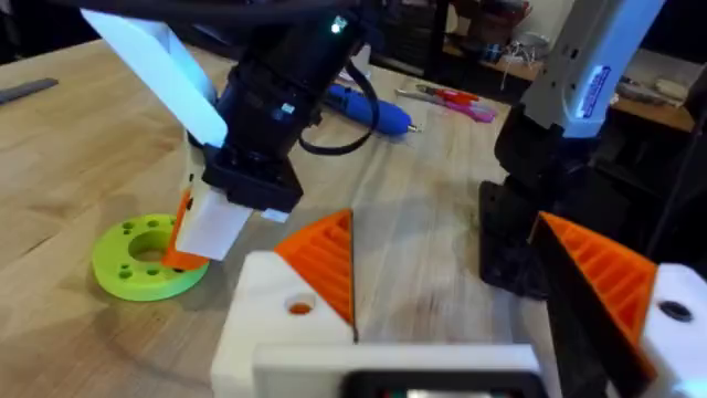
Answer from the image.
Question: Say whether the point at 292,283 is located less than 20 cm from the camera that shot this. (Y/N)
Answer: Y.

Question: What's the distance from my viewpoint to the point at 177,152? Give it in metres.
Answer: 0.491 m.

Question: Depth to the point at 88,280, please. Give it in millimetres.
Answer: 322 mm.

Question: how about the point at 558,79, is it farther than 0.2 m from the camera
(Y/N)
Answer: Y.

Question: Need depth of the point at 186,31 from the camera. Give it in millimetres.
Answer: 770 mm.

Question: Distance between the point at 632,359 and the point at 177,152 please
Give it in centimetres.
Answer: 49.3 cm.

